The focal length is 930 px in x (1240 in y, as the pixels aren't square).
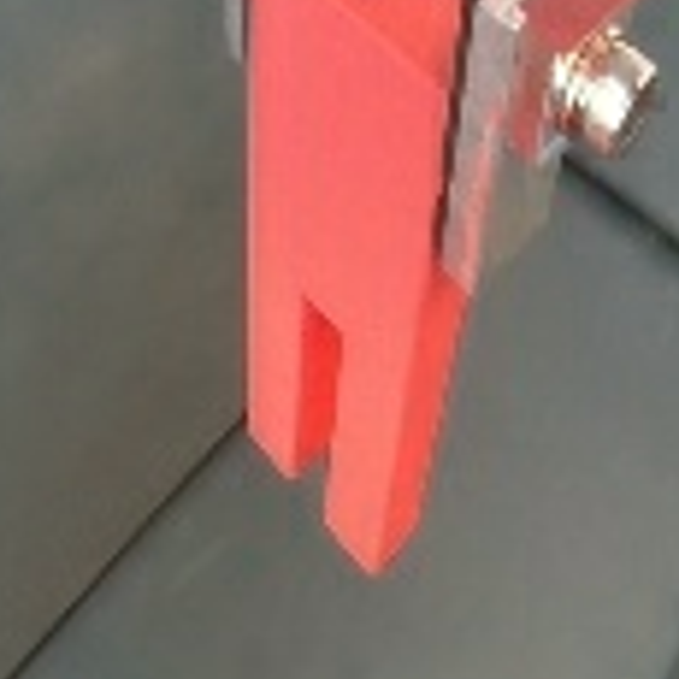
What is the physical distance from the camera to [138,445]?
426mm

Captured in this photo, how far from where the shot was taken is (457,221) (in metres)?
0.13

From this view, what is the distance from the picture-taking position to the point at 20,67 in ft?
1.29

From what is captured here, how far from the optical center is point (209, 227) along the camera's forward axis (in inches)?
17.46

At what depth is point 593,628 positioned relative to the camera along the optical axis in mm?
416

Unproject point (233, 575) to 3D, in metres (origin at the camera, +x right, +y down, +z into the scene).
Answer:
(-0.049, 0.081, 0.425)

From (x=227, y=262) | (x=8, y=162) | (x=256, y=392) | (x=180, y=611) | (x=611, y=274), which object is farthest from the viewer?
(x=611, y=274)

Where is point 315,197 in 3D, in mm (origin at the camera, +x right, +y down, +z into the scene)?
(-4, -17, 151)

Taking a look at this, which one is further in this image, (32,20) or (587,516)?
(587,516)

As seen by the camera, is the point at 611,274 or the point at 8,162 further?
the point at 611,274

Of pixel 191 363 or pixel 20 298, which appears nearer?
pixel 20 298

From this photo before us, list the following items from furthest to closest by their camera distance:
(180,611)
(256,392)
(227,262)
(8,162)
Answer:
(227,262), (180,611), (8,162), (256,392)

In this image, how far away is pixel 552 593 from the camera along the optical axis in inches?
16.67

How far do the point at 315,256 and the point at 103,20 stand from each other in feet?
0.95

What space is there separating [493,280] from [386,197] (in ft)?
1.23

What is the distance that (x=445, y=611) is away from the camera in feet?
1.38

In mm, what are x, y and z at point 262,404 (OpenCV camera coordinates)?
(-16, 10, 196)

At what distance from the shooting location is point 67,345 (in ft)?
1.33

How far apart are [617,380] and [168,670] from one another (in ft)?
0.81

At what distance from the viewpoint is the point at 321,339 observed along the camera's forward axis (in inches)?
7.19

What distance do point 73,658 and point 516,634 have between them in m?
0.20

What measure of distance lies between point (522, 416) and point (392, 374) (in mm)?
321

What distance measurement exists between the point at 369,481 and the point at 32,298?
262 millimetres
